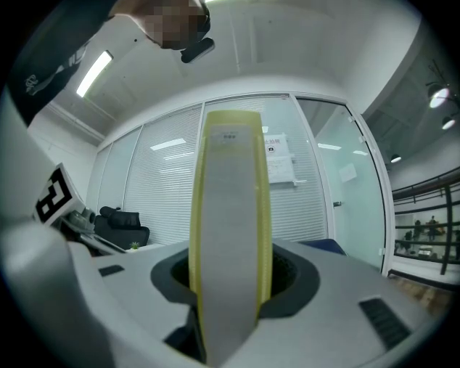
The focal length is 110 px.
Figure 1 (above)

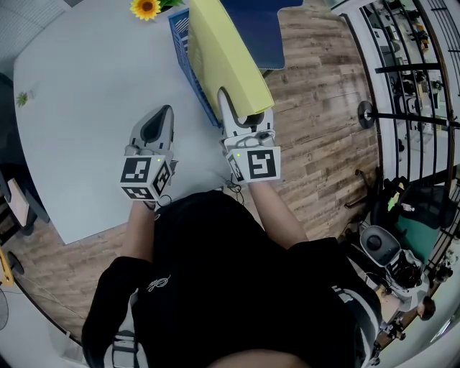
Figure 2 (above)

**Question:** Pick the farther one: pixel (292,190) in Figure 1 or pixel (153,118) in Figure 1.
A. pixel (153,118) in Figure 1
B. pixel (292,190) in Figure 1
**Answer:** A.

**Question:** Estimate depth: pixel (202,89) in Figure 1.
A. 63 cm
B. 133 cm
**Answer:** B.

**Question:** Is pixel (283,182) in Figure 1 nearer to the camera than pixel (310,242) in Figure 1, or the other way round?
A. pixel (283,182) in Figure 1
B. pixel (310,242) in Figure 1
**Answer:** B.

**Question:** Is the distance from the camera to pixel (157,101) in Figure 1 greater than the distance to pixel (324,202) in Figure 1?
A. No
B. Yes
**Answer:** B.

